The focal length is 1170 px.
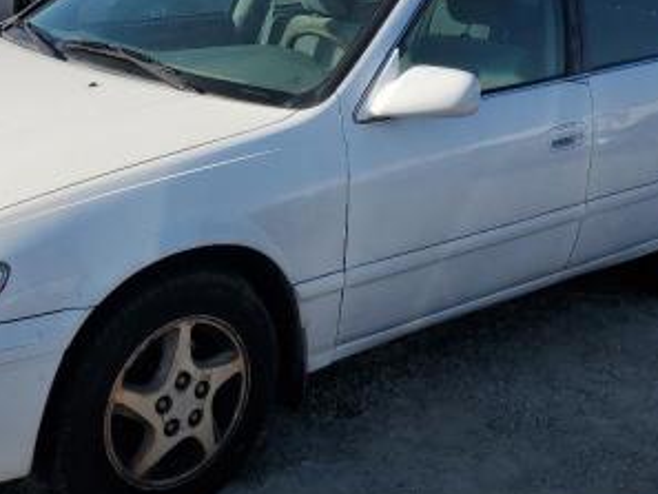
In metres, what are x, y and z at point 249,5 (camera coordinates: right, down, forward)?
(-0.26, -0.78, 3.75)

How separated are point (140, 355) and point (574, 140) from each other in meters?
1.77

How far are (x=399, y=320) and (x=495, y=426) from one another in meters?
0.52

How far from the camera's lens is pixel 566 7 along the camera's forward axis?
4.05 m

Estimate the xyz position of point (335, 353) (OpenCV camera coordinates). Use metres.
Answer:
(0.02, 0.30, 3.38)

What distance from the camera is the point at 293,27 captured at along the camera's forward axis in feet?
11.7

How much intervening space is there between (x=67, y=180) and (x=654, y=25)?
8.66 ft

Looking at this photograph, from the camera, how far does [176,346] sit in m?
2.90

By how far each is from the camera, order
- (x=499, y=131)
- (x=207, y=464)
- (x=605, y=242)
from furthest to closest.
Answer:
(x=605, y=242) → (x=499, y=131) → (x=207, y=464)

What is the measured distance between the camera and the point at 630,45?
14.1 ft

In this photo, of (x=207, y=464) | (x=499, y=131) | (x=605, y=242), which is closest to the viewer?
(x=207, y=464)

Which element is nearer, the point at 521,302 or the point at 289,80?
the point at 289,80

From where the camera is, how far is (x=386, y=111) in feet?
10.5

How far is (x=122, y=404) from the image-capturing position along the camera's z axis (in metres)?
2.82

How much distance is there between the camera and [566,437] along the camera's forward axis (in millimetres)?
3757

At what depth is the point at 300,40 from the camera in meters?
3.49

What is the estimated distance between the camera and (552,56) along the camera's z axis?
156 inches

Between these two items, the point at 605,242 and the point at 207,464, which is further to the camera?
the point at 605,242

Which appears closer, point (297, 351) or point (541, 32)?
point (297, 351)

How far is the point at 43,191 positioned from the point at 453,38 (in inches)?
60.2

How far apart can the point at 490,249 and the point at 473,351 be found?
0.67m

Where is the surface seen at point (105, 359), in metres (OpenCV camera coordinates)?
(-0.52, 0.26, 2.69)

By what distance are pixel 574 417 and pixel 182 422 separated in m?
1.49
